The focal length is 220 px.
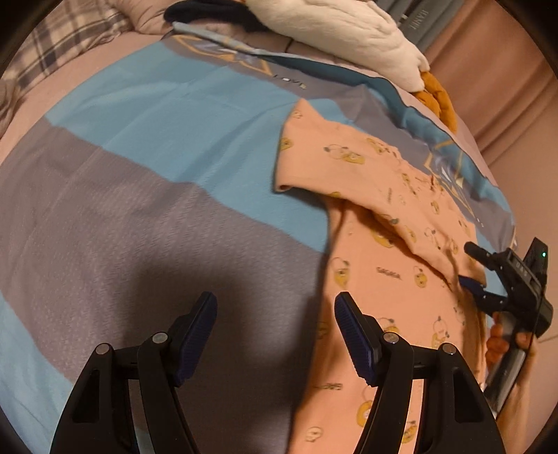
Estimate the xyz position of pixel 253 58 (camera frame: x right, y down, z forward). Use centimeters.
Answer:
(-5.0, -35.4, 30.7)

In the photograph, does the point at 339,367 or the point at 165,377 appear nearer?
the point at 165,377

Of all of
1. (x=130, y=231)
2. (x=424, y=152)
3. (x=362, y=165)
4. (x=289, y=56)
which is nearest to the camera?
(x=130, y=231)

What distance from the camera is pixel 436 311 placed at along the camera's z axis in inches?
7.04

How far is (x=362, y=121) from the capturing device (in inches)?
11.74

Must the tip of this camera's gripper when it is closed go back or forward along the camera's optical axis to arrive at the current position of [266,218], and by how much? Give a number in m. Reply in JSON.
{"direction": "forward", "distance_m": 0.024}

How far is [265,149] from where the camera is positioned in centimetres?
18.5

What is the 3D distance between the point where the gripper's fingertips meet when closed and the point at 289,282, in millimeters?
14

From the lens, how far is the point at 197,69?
22.4 cm

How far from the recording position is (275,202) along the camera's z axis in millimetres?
164

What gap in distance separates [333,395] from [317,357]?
33mm

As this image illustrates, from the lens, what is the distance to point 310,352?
123 mm

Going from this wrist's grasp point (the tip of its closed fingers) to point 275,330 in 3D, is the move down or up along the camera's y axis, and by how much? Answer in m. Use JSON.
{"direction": "down", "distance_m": 0.020}

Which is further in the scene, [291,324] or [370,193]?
[370,193]

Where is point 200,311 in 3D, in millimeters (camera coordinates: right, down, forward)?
(-36, 32, 90)

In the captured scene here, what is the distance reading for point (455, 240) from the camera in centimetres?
25.9

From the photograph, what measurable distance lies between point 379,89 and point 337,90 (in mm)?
100

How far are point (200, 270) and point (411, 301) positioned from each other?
0.183 metres

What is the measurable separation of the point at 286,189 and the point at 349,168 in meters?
0.068

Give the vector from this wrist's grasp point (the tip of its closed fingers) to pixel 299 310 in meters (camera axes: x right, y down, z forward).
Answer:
(0.013, 0.011, 0.003)

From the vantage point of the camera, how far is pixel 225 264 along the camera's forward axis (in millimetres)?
129

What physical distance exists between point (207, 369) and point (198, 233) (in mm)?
83

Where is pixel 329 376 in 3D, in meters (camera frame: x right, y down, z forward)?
(0.032, 0.087, 0.115)

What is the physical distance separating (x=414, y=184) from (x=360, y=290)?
221 mm

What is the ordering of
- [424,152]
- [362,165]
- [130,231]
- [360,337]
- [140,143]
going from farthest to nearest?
[424,152]
[362,165]
[140,143]
[130,231]
[360,337]

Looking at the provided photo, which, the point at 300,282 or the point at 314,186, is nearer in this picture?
the point at 300,282

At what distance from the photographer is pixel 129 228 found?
0.376 feet
